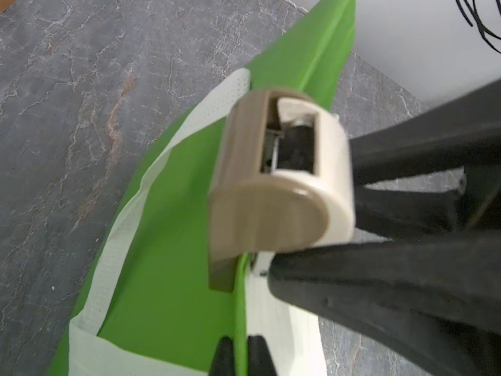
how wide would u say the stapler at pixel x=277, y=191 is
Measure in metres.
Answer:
0.031
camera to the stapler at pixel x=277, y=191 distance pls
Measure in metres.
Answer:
0.067
